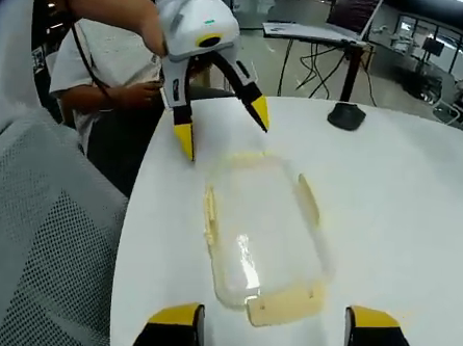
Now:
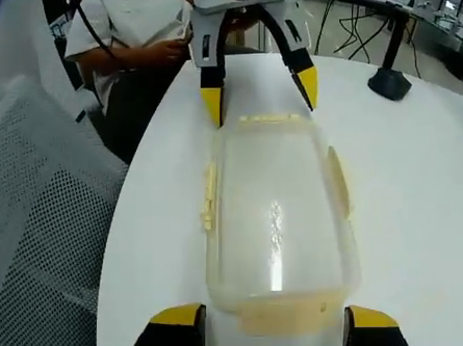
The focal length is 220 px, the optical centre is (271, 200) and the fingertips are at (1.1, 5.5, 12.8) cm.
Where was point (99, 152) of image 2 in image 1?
[100, 183]
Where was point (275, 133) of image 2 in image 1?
[252, 167]
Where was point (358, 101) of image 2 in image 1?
[319, 135]
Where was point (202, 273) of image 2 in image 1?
[210, 281]
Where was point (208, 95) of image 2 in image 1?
[180, 131]
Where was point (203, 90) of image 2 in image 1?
[176, 127]
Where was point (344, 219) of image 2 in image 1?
[316, 228]
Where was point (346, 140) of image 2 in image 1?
[314, 170]
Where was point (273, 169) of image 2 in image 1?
[254, 196]
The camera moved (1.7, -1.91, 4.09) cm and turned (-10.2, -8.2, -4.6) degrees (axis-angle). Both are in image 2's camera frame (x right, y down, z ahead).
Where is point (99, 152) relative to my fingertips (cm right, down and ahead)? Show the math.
In image 1: (100, 183)
Lens distortion: too large to triangulate
Depth ≈ 17.7 cm
Right of the camera ≈ -18.4 cm
Down from the camera ≈ -5.1 cm
From the fingertips = (right, down, depth) - fingertips = (-18.4, -5.1, 17.7) - (1.1, 5.5, 12.8) = (-19.5, -10.6, 4.9) cm
Between the fingers? no
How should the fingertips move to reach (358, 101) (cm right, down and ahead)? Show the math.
In image 1: (319, 135)
Lens distortion: too large to triangulate
Depth ≈ 26.7 cm
Right of the camera ≈ 12.1 cm
Down from the camera ≈ -13.8 cm
From the fingertips = (right, down, depth) - fingertips = (12.1, -13.8, 26.7) - (1.1, 5.5, 12.8) = (11.0, -19.3, 13.9) cm
Between the fingers? no
